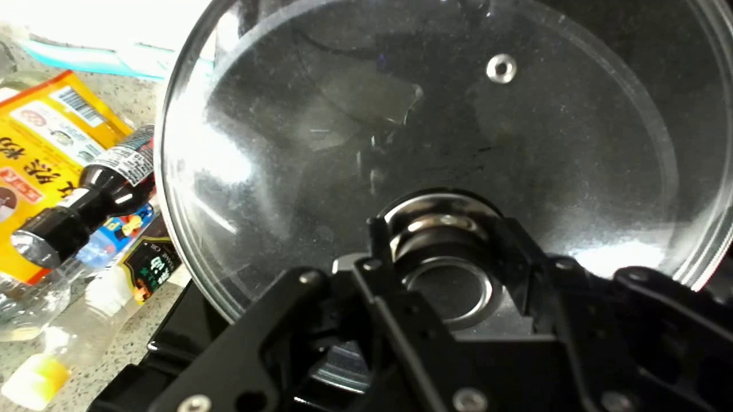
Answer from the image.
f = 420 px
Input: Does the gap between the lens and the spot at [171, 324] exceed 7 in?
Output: Yes.
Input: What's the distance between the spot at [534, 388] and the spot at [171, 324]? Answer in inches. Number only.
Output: 14.2
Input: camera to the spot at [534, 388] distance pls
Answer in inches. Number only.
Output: 3.3
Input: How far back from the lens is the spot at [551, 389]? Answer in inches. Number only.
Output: 3.3
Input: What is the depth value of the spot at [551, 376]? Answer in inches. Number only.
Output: 3.4
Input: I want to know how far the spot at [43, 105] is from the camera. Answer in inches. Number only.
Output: 13.7
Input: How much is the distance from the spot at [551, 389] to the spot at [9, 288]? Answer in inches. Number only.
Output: 13.4
